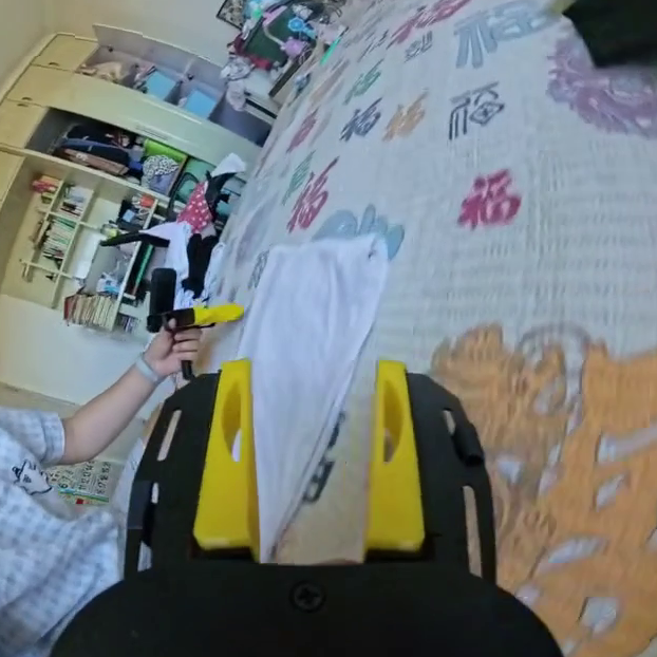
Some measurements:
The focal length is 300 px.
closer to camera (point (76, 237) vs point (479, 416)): Point (479, 416)
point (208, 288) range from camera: 80 centimetres
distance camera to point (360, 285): 25 centimetres
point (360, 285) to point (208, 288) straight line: 66 centimetres
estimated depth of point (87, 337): 220 centimetres
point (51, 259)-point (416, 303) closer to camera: Point (416, 303)
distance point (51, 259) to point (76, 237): 31 centimetres
